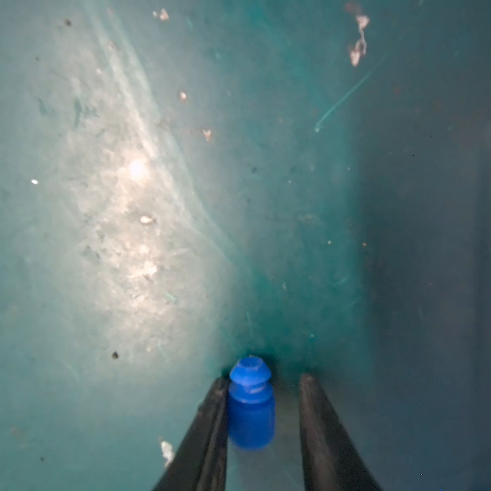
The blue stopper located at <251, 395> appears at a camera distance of 86 mm.
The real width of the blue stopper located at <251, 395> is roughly 14 mm.
